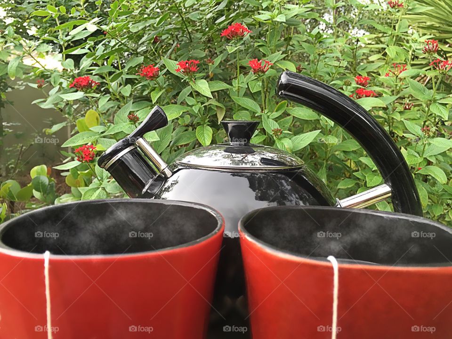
Operator: Depth of the black spout cap at pixel (137, 134) from the viewer? I need it in cm. Leave out the unit.
Robot: 51.0
Operator: Give me the range from the camera to the kettle lid at pixel (239, 152). I need it in cm. Leave out the unit.
Robot: 49.4
Operator: i need the depth for the curved black kettle handle at pixel (358, 132)
I need it in cm. Leave out the unit.
Robot: 45.3
Operator: With the spot at pixel (85, 228) as zero, what's the depth of the spot at pixel (189, 181)? I need it in cm. Leave out the unit.
Robot: 6.2
Operator: Report the depth value at the shiny metal trim at pixel (238, 168). I need it in cm. Leave out the unit.
Robot: 46.6
Operator: Could you estimate how far the kettle spout at pixel (136, 161) is from the camera? I need it in cm. Leave out the unit.
Robot: 51.4
